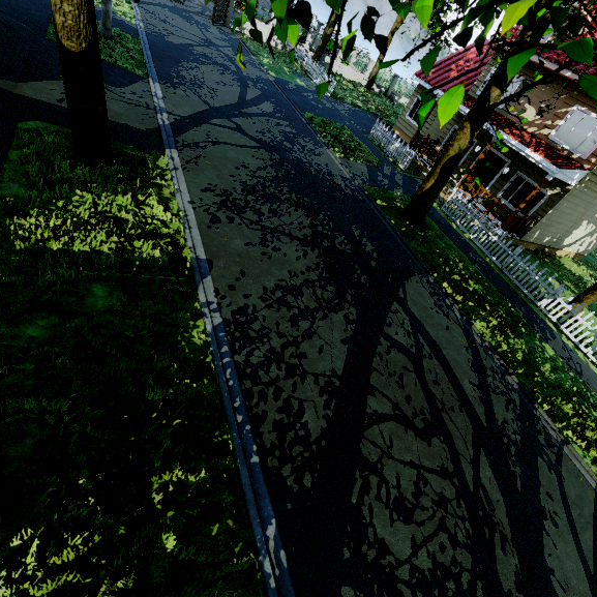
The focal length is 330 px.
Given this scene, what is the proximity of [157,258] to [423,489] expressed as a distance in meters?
5.51

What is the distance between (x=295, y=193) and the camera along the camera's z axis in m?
10.1

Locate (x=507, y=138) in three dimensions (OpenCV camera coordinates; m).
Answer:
(8.93, -6.84, 13.99)

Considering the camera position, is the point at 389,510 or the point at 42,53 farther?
the point at 42,53

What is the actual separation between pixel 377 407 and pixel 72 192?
647cm

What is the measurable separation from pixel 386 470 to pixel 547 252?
59.5 ft

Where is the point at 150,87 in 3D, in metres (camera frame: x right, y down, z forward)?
(-4.86, -6.93, 11.29)

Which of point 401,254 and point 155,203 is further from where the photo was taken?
point 401,254

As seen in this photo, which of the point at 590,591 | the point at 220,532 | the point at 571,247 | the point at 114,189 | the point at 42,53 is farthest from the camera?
the point at 571,247

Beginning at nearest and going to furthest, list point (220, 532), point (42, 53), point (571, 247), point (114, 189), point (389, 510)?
1. point (220, 532)
2. point (389, 510)
3. point (114, 189)
4. point (42, 53)
5. point (571, 247)

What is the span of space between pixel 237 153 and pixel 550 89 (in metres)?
14.4

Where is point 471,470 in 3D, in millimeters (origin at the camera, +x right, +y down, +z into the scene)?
(2882, 2868, 5337)

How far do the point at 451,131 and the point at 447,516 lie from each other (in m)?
19.9

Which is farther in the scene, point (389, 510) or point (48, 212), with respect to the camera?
point (48, 212)

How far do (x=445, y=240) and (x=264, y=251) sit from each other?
8157 mm

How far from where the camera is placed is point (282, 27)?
1.74 meters

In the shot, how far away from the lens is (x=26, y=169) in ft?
19.6

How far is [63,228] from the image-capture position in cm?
537

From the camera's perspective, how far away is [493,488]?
5242mm

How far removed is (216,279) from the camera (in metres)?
6.17

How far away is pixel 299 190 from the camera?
33.9 ft

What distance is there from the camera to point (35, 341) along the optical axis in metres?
4.05

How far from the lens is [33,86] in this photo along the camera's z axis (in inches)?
317
